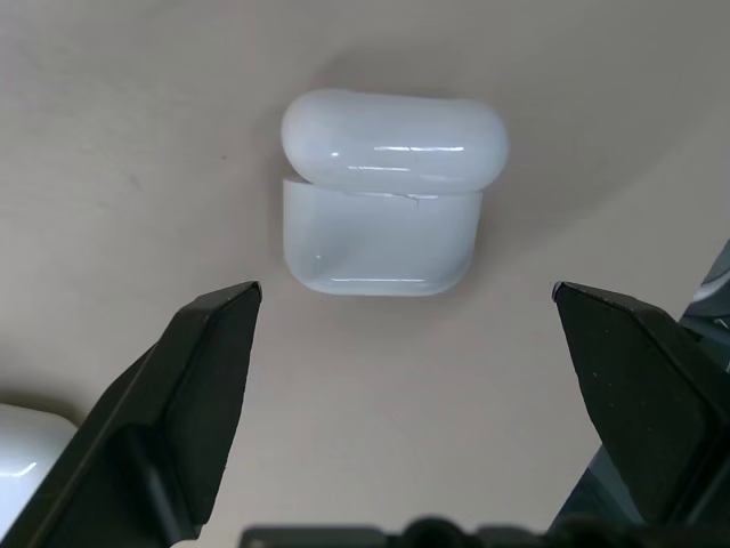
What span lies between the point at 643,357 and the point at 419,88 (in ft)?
0.27

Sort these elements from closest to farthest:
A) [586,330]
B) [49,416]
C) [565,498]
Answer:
[586,330]
[49,416]
[565,498]

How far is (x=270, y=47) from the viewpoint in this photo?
0.11 meters

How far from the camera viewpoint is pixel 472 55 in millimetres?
118

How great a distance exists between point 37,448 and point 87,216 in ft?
0.21

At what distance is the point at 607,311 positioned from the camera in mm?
85

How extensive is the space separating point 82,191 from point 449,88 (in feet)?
0.33

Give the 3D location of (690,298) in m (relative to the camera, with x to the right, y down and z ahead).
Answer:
(0.115, 0.008, 0.158)

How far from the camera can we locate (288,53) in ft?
0.37

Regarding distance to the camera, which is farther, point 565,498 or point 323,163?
point 565,498

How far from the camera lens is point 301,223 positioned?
109 millimetres

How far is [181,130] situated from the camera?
11.6 centimetres

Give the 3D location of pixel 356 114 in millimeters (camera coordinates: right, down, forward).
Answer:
(-2, -33, 93)

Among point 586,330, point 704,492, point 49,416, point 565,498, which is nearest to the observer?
point 704,492

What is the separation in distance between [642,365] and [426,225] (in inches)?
2.16

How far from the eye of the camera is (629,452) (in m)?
0.08

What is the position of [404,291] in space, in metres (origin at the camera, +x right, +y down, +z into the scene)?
(0.010, 0.004, 0.116)

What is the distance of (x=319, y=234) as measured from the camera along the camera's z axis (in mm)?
109

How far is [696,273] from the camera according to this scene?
0.16m

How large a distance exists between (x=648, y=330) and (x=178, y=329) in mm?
77

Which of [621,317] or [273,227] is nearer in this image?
[621,317]

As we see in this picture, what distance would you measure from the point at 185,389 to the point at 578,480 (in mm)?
178

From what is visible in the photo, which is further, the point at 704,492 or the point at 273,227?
the point at 273,227
